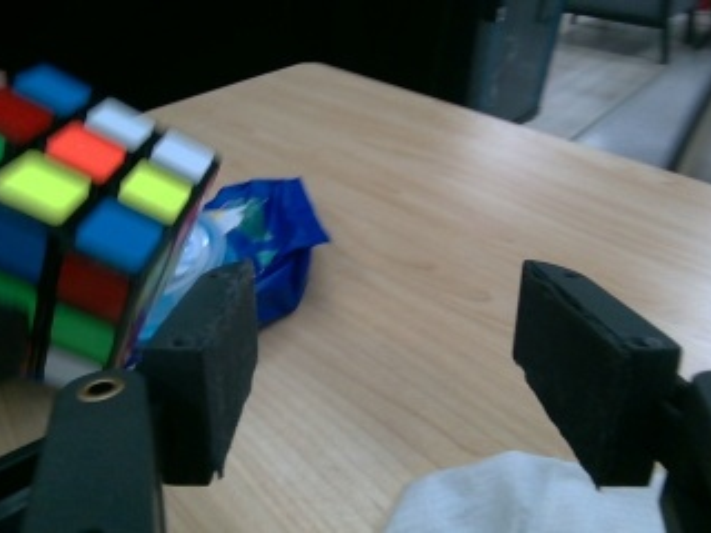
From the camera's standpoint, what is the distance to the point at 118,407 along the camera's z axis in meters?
0.062

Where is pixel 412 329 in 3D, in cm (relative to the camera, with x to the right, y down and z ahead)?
(3.2, 3.6, 27.4)

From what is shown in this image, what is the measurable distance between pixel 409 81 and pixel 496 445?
51.08 inches

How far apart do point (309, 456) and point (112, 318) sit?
0.427 ft

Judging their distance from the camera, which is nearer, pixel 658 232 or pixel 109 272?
pixel 109 272

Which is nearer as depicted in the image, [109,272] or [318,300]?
[109,272]

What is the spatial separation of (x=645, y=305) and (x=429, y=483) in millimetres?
180

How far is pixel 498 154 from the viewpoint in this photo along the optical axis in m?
0.442

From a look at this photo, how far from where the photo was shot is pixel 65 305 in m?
0.111

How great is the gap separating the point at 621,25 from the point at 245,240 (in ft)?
13.194

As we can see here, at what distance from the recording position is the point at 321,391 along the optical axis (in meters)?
0.241

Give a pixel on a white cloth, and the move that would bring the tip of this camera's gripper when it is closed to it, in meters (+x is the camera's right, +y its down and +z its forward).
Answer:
(516,496), offset (0.060, 0.087, 0.089)

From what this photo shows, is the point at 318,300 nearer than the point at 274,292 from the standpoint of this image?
No

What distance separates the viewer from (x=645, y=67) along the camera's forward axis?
271.4 cm

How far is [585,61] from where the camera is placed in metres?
2.787

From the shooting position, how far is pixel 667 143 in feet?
6.466

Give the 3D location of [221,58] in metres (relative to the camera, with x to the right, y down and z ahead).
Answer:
(-0.317, -0.489, 1.126)

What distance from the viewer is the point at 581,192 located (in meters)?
0.391

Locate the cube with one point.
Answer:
[34, 212]
